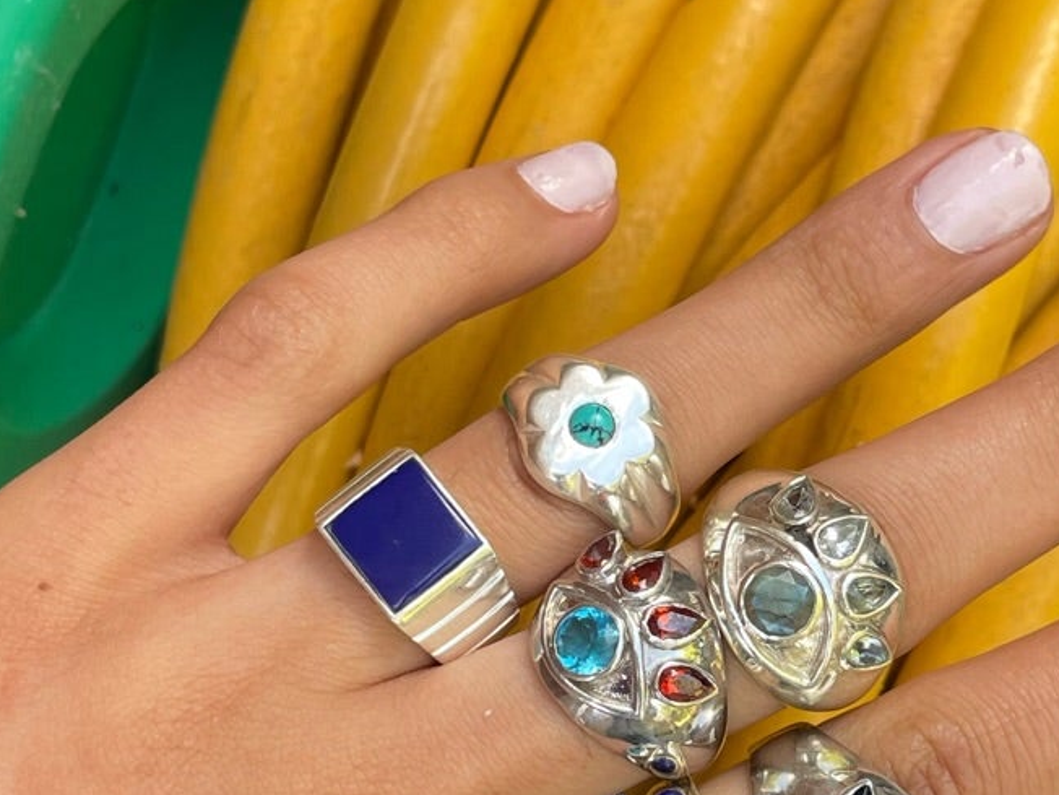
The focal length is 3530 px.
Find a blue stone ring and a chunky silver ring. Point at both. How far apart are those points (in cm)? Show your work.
Blue stone ring: pixel (634, 654), depth ≈ 33.2 cm
Chunky silver ring: pixel (803, 590), depth ≈ 33.4 cm
Gap in the image plane ≈ 1.7 cm
Depth gap = 33.4 - 33.2 = 0.2 cm
Straight-line distance = √(gap in the image plane² + depth gap²) = √(1.7² + 0.2²) = 1.7 cm
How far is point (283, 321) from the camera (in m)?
0.342
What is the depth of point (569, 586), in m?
0.338
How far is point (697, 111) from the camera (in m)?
0.374
